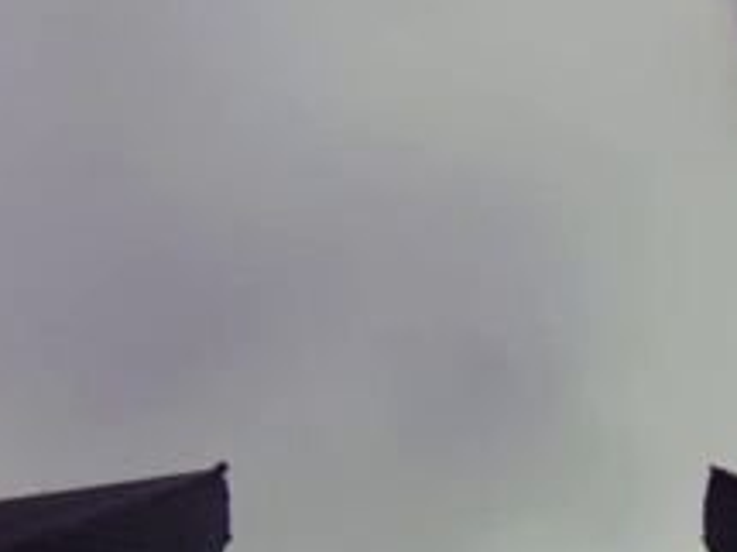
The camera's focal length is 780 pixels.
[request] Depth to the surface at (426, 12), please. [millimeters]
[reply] About 178 mm
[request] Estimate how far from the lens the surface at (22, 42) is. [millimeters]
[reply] About 188 mm
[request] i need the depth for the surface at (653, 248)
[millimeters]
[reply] About 167 mm
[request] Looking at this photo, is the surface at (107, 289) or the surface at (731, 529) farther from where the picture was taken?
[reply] The surface at (107, 289)
